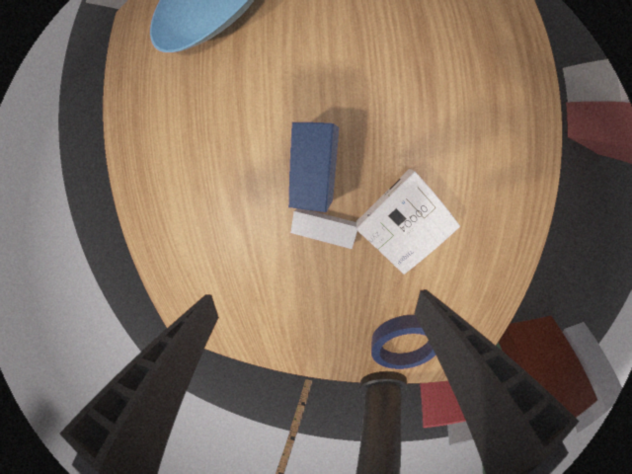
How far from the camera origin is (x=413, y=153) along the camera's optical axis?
171mm

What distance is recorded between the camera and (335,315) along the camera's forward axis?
26.9 centimetres

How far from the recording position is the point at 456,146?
0.516 feet

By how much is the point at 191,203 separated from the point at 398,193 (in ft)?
0.815

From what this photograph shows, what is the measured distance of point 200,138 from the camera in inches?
8.14

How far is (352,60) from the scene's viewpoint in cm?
14.6

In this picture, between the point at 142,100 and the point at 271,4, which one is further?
the point at 142,100

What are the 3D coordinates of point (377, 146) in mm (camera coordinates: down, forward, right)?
(-82, 177, 56)

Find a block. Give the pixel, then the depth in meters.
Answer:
(324, 227), 0.207 meters

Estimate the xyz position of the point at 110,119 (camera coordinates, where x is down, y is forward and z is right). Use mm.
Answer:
(-219, 218, -386)

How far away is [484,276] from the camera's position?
0.659 feet

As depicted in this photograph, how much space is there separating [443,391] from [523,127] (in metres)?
1.802

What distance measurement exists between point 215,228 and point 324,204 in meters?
0.160

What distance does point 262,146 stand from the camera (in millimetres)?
198

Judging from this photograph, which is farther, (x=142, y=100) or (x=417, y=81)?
(x=142, y=100)

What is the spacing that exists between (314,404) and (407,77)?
2.752 m

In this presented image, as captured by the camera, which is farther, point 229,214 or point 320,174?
point 229,214

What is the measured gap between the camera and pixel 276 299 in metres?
0.280

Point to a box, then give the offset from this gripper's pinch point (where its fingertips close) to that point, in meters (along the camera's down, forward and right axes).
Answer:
(407, 222), offset (-0.046, 0.082, 0.081)
